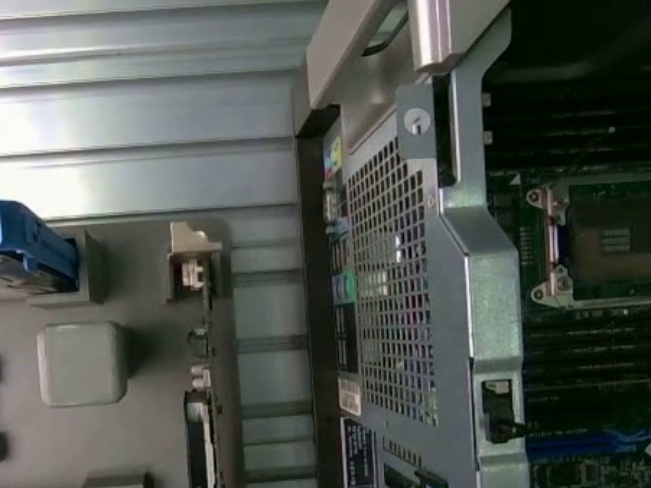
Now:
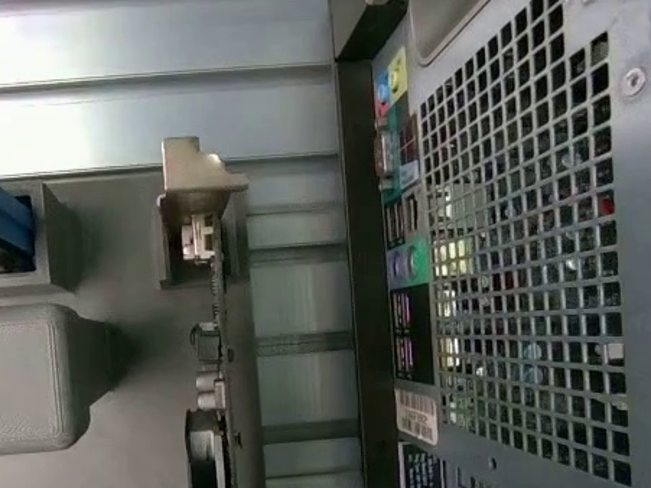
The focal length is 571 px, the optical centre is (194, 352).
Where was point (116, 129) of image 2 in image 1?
[134, 184]
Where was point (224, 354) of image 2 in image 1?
[210, 351]
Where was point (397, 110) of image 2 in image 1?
[337, 178]
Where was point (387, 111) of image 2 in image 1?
[331, 177]
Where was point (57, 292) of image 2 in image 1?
[91, 305]
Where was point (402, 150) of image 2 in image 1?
[339, 207]
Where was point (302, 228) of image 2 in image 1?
[271, 258]
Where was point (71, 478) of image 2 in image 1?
[99, 442]
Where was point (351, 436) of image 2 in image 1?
[307, 413]
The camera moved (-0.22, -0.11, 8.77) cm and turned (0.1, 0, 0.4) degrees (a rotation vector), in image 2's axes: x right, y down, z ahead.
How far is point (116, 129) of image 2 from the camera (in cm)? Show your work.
In image 1: (134, 184)
Lens distortion: small
With the camera's turn undone = (134, 184) rotated by (-0.1, 0, -0.4) degrees = (133, 186)
Shift in y = 186 - 129 = 57 px
Pixels from centre = 186 - 352 = -166 px
Depth = (focal length * move down - pixels from centre * move ahead) / shift = (571 * (-0.11) - (-166) * 8.77) / 57 = (-62.81 - (-1455.82)) / 57 = 1393.01 / 57 = 24.4 cm
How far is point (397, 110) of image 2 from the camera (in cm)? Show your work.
In image 1: (337, 178)
Lens distortion: small
With the camera's turn undone = (337, 178) rotated by (-0.1, 0, -0.4) degrees = (336, 178)
Shift in y = 178 - 110 = 68 px
Pixels from centre = 178 - 352 = -174 px
Depth = (focal length * move down - pixels from centre * move ahead) / shift = (571 * (-0.11) - (-174) * 8.77) / 68 = (-62.81 - (-1525.98)) / 68 = 1463.17 / 68 = 21.5 cm
